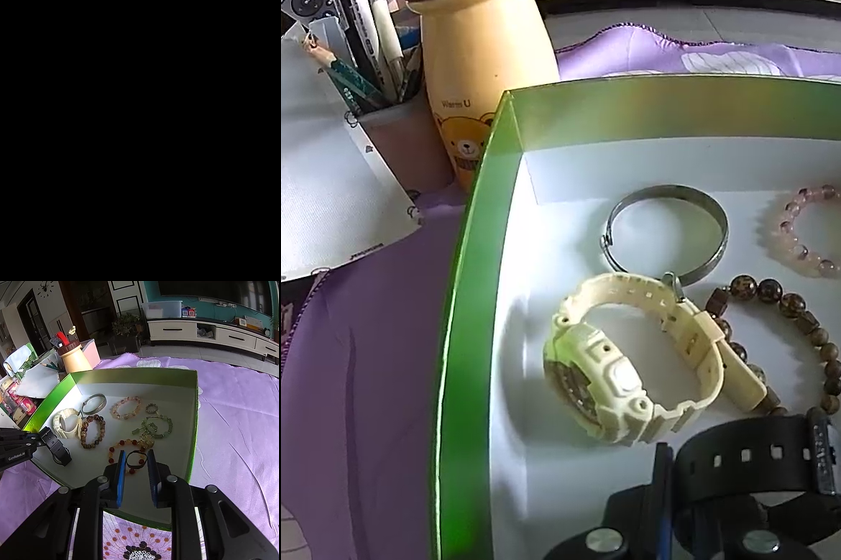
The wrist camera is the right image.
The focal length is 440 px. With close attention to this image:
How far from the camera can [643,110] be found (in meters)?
0.184

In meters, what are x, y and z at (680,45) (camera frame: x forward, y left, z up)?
(0.334, -0.088, 0.206)

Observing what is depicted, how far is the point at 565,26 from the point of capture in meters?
1.431

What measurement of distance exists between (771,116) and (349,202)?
203 millimetres

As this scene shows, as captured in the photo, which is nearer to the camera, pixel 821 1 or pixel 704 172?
pixel 704 172

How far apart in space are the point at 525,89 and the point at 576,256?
0.265ft

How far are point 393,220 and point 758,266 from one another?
0.175 meters

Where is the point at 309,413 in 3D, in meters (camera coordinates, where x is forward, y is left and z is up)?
(0.188, 0.130, -0.058)

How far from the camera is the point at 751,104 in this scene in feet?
0.571

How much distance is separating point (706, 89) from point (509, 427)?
0.513 feet

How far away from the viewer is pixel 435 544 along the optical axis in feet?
0.265

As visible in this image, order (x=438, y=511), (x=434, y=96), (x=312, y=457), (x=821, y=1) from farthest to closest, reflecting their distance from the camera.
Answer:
(x=821, y=1), (x=434, y=96), (x=312, y=457), (x=438, y=511)

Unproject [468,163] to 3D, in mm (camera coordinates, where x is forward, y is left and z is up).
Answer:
(229, 51, 62)

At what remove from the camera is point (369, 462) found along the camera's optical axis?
0.552 ft

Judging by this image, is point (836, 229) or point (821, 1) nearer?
point (836, 229)

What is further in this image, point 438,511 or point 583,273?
point 583,273

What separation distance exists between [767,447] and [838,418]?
9.0 centimetres

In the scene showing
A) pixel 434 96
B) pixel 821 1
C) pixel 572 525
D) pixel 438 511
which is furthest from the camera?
pixel 821 1

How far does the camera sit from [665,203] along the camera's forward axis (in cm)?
21.9

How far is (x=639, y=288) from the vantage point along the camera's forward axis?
0.171 metres

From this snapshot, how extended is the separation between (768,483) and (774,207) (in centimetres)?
16.8

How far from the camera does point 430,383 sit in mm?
184

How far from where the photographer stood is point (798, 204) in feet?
0.663
